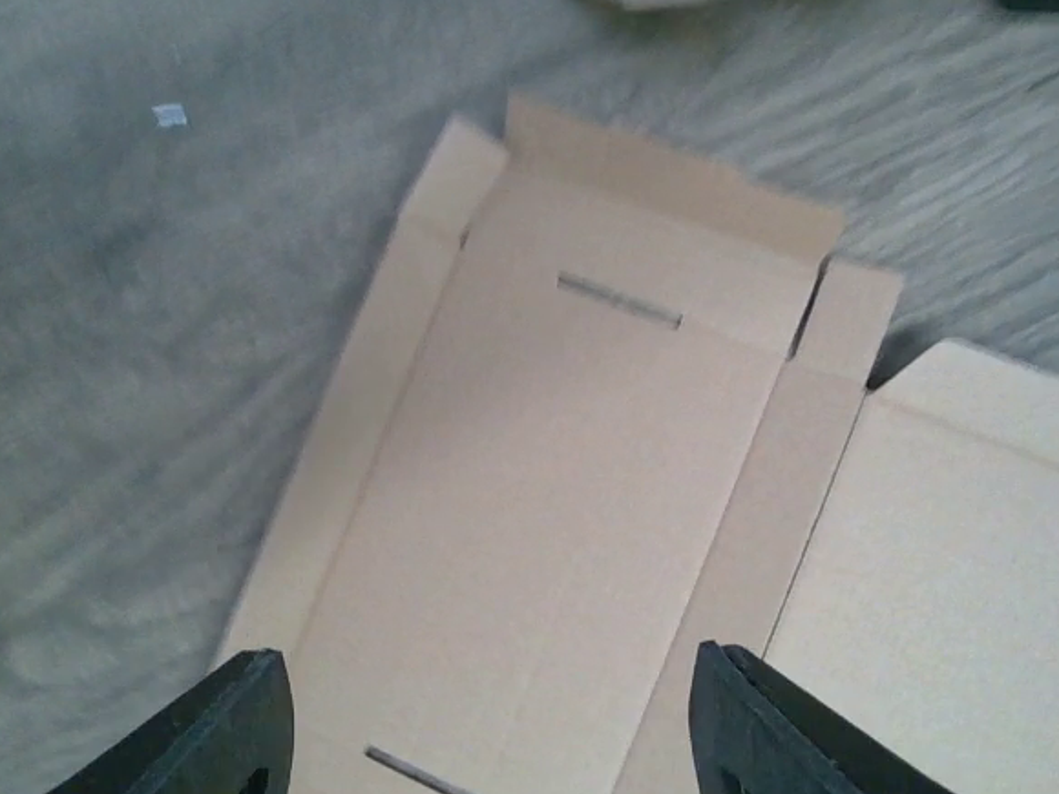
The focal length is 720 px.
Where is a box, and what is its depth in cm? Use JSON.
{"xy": [563, 479], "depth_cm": 27.3}
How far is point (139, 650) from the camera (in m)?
0.29
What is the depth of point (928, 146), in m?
0.26
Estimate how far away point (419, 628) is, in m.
0.28
